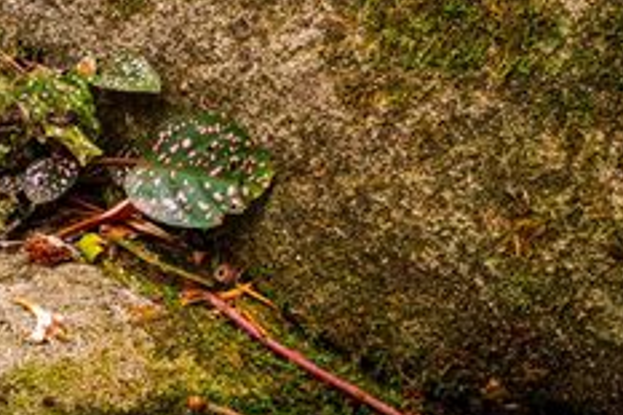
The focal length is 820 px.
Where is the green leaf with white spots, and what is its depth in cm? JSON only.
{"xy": [199, 172], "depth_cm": 29.3}
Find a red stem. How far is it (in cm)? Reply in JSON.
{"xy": [314, 368], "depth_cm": 27.4}
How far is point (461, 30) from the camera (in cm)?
26.5
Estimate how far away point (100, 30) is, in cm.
32.5
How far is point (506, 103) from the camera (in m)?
0.257
